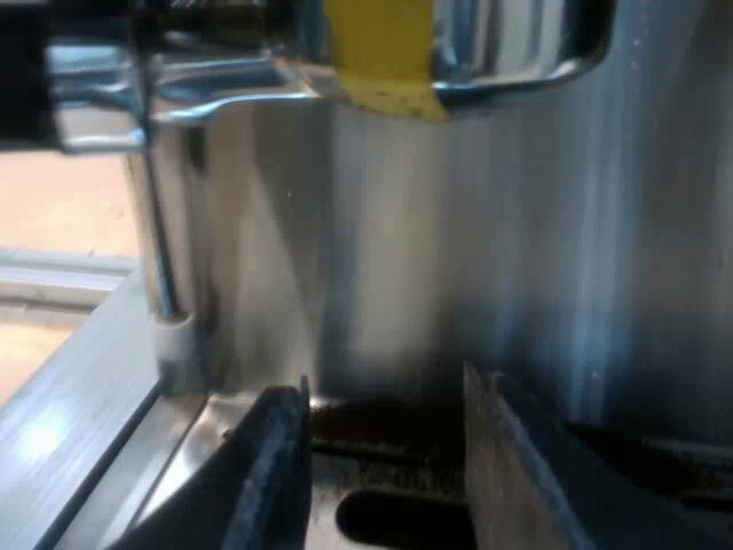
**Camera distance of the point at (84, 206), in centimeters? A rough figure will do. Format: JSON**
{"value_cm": 51}

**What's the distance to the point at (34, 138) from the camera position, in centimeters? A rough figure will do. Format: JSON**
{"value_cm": 11}

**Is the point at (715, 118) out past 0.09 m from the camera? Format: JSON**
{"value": true}

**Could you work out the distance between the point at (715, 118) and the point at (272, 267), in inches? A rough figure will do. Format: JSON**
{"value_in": 5}

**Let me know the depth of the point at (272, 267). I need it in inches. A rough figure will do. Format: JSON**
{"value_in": 9}

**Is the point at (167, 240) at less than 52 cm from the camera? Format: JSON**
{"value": true}

